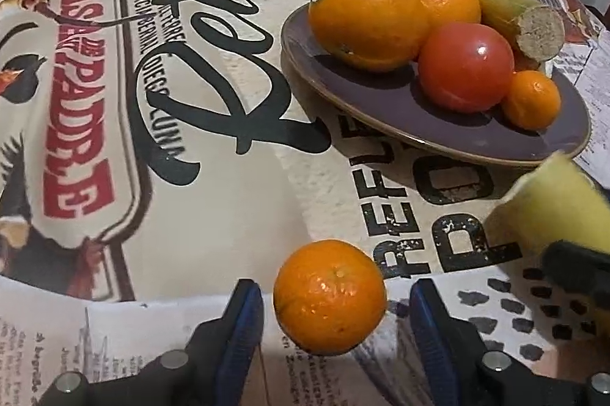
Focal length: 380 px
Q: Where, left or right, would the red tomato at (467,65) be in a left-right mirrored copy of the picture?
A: left
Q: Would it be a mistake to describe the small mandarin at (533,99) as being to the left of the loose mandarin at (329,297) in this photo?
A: yes
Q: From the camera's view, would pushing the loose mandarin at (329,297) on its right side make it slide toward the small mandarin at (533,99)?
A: no
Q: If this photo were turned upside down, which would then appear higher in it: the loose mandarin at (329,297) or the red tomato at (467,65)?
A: the loose mandarin
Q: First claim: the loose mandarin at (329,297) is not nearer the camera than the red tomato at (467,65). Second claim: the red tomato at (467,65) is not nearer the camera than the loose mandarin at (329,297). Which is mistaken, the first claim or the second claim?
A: the first claim
